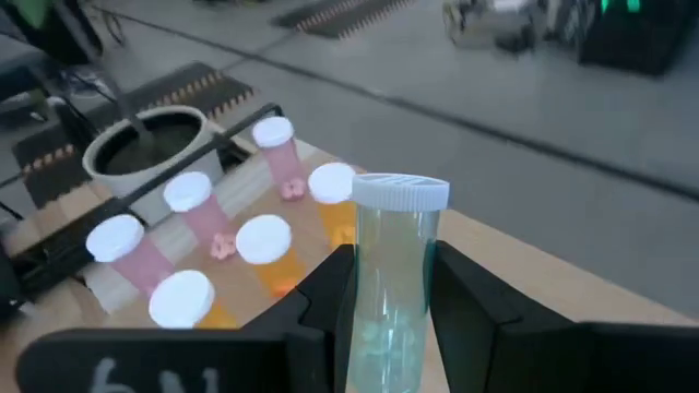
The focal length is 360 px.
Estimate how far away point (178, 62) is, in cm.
303.0
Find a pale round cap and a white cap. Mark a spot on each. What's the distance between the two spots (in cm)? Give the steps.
Pale round cap: at (263, 238), depth ≈ 17.1 cm
White cap: at (182, 295), depth ≈ 15.5 cm
Difference in the image plane ≈ 3.9 cm
Depth difference = 17.1 - 15.5 = 1.6 cm
Distance = √(difference in the image plane² + depth difference²) = √(3.9² + 1.6²) = 4.2 cm
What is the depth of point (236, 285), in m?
0.23
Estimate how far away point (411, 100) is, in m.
2.16
